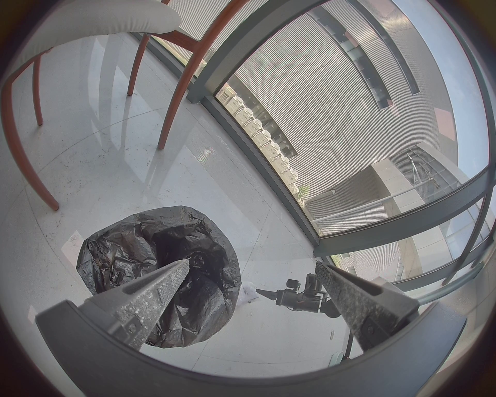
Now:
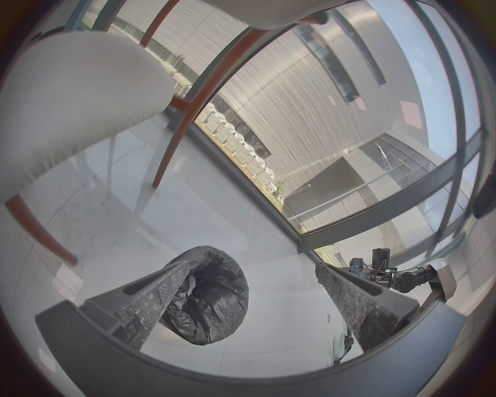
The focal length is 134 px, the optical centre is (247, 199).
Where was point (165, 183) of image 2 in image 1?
[171, 149]
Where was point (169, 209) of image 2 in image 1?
[170, 176]
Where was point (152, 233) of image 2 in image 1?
[143, 198]
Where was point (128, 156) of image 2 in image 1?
[137, 118]
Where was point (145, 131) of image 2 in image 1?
[161, 99]
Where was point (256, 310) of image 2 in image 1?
[253, 315]
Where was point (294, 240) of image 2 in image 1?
[312, 242]
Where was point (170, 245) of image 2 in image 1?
hidden
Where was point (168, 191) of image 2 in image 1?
[173, 157]
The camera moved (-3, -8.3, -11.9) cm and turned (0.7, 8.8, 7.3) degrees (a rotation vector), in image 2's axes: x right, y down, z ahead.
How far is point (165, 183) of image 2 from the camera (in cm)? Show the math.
Same point in image 1: (171, 149)
Lens distortion: too large to triangulate
Estimated depth ≈ 56.1 cm
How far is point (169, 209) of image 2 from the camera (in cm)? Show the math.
Same point in image 1: (170, 176)
Lens distortion: too large to triangulate
Estimated depth ≈ 53.1 cm
